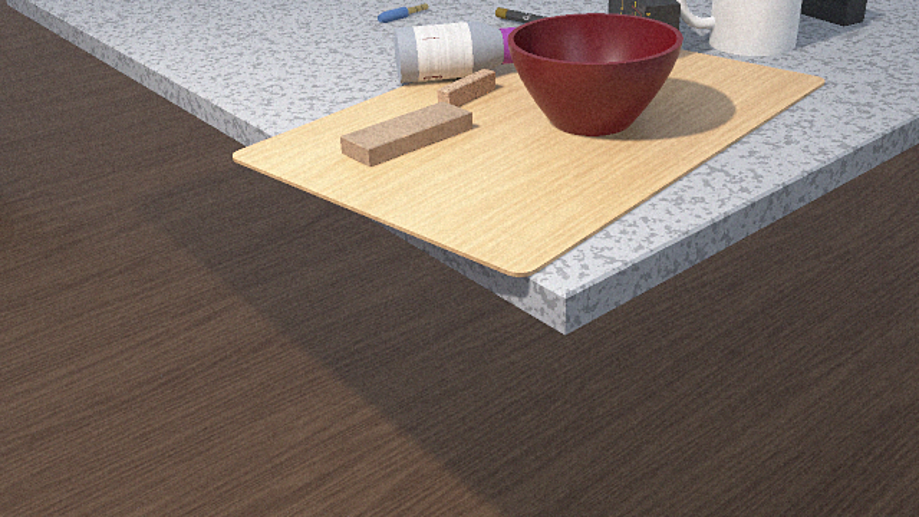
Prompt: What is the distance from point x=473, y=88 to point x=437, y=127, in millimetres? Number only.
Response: 88

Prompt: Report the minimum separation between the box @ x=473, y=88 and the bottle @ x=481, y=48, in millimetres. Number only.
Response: 11

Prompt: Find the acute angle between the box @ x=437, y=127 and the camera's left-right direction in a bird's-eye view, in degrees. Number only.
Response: 41

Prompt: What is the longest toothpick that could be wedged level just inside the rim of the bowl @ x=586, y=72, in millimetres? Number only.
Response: 116

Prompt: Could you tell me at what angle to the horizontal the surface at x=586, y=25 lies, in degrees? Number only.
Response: 77

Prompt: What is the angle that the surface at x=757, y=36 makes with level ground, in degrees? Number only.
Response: 90

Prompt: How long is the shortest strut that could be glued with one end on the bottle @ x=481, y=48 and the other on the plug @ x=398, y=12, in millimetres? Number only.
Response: 168

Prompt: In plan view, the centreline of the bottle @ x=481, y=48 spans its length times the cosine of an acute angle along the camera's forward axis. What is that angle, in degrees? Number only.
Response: 82

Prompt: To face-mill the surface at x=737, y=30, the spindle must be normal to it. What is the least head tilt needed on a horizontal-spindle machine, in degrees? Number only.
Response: 0

